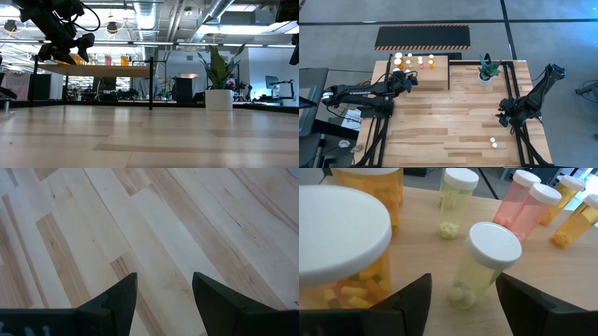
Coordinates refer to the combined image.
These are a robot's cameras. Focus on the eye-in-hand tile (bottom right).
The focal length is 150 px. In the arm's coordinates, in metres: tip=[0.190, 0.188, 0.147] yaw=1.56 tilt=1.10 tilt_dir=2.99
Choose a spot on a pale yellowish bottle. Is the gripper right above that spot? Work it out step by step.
Pale yellowish bottle: pixel (479, 273)
Going straight down, the gripper lands at: (464, 279)
Offset right in the image ~ -0.004 m
Offset up in the image ~ -0.016 m, ignoring height (the point only appears above the landing spot because of the viewpoint)
Image right, in the arm's axes = (cos(yaw), sin(yaw)) = (cos(1.56), sin(1.56)) = (0.011, 1.000)
Image up, in the arm's axes = (-sin(yaw), cos(yaw)) = (-1.000, 0.011)
Move = offset right * image right + offset up * image up = -0.004 * (0.011, 1.000) + (-0.016) * (-1.000, 0.011) = (0.016, -0.004) m
Target = tip + move = (0.190, 0.188) + (0.016, -0.004) = (0.206, 0.184) m
Length of the move = sqrt(0.016**2 + (-0.004)**2) = 0.016 m
Lined up (within 0.02 m)? 0.016 < 0.02, so yes
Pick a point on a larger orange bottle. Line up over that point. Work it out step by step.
Larger orange bottle: pixel (341, 256)
Going straight down, the gripper lands at: (464, 279)
Offset right in the image ~ -0.056 m
Offset up in the image ~ -0.031 m, ignoring height (the point only appears above the landing spot because of the viewpoint)
Image right, in the arm's axes = (cos(yaw), sin(yaw)) = (cos(1.56), sin(1.56)) = (0.011, 1.000)
Image up, in the arm's axes = (-sin(yaw), cos(yaw)) = (-1.000, 0.011)
Move = offset right * image right + offset up * image up = -0.056 * (0.011, 1.000) + (-0.031) * (-1.000, 0.011) = (0.030, -0.056) m
Target = tip + move = (0.190, 0.188) + (0.030, -0.056) = (0.220, 0.132) m
Length of the move = sqrt(0.030**2 + (-0.056)**2) = 0.064 m
Lined up to begin with (within 0.02 m)? 0.064 >= 0.02, so no
